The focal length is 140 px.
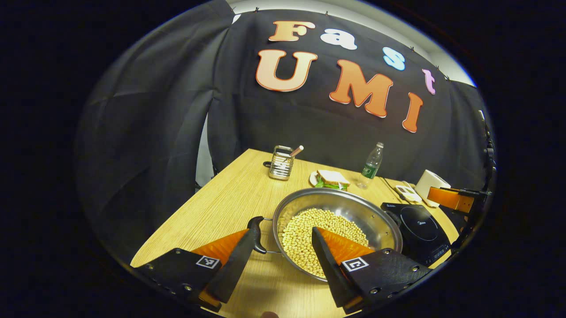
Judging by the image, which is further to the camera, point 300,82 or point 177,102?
point 300,82

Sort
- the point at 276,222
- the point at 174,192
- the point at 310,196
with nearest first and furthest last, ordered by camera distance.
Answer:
the point at 276,222 < the point at 310,196 < the point at 174,192

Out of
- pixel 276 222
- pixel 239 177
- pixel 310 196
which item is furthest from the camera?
pixel 239 177

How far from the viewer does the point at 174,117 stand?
0.456 m

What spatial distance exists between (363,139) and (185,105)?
0.955m

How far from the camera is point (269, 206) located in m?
0.343

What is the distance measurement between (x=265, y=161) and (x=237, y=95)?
0.499 m

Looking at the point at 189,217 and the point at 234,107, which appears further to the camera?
the point at 234,107

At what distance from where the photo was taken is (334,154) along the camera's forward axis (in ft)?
2.599

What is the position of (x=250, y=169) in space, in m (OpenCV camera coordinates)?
(-0.124, 0.033, 0.512)

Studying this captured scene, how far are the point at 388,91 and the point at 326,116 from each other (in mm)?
442

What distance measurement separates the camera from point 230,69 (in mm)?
609

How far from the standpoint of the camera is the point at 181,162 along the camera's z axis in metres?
0.569

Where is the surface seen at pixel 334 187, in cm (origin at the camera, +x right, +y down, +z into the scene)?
(17.5, 10.1, 46.0)

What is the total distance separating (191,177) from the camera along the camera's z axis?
2.150ft

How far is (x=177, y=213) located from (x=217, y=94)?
72.1cm

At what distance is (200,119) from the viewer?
1.982 feet

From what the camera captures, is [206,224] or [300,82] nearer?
[206,224]

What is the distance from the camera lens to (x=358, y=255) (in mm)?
73

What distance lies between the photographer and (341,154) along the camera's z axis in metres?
0.784

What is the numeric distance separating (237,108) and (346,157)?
72.8cm

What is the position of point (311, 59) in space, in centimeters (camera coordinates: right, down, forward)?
(15.4, -62.5, 56.5)

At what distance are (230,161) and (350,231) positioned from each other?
813 mm
